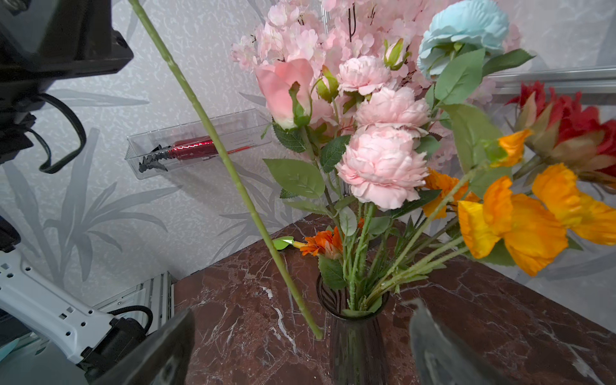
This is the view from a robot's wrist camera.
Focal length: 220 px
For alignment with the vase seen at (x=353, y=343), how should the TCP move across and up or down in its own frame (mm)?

right by 72 / down by 222

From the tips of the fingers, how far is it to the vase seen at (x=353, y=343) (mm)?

263

